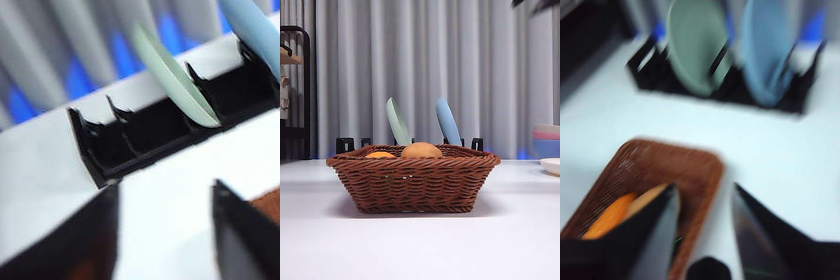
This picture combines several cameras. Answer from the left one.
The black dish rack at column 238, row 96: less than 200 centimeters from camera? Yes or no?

Yes

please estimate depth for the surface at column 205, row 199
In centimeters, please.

61.3 centimeters

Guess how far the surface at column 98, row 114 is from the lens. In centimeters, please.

79.0 centimeters

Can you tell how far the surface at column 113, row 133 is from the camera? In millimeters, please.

721 millimeters

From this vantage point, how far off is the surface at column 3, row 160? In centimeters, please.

77.5 centimeters

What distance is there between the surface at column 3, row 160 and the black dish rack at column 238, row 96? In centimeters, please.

41.7 centimeters

